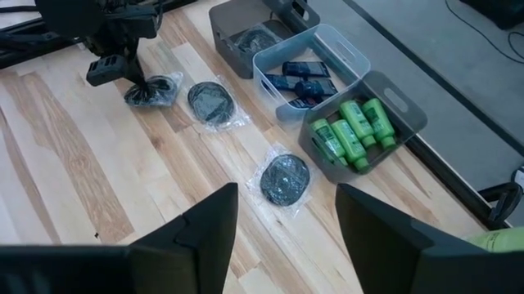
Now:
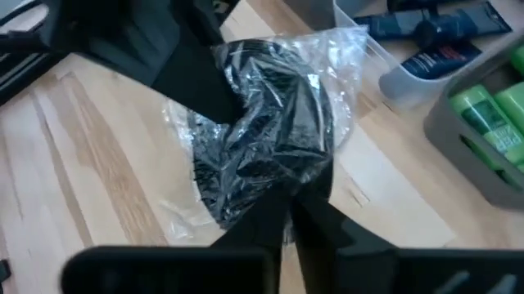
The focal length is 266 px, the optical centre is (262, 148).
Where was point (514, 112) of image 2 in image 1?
[337, 133]
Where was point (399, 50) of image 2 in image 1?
[287, 96]
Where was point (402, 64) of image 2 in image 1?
[288, 102]
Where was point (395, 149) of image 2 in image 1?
[282, 150]
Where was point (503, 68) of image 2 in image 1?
[335, 112]
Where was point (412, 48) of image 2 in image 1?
[294, 96]
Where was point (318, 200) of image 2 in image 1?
on the gripper
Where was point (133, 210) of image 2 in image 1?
[90, 182]
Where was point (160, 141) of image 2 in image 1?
[120, 134]
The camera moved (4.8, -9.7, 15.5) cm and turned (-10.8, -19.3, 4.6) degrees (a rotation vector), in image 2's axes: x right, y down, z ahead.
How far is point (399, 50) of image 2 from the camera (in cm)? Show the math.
Match in image 1: (287, 96)
Lens distortion: small
With the camera's turn undone = (287, 96) rotated by (10.8, 19.3, -4.6) degrees = (382, 27)
Parallax in y = 27 - 50 = -23 px
Pixels from centre = 27 - 148 = -121 px
Depth = (focal length × move down - pixels from centre × move ahead) / parallax = (266 × (-9.7) - (-121) × 15.5) / (-23) = (-2580.2 - (-1875.5)) / (-23) = -704.7 / (-23) = 30.6 cm
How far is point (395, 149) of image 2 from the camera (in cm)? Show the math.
Match in image 1: (282, 150)
Lens distortion: small
With the camera's turn undone = (282, 150) rotated by (10.8, 19.3, -4.6) degrees = (378, 91)
Parallax in y = 91 - 149 = -58 px
Pixels from centre = 91 - 148 = -57 px
Depth = (focal length × move down - pixels from centre × move ahead) / parallax = (266 × (-9.7) - (-57) × 15.5) / (-58) = (-2580.2 - (-883.5)) / (-58) = -1696.7 / (-58) = 29.3 cm
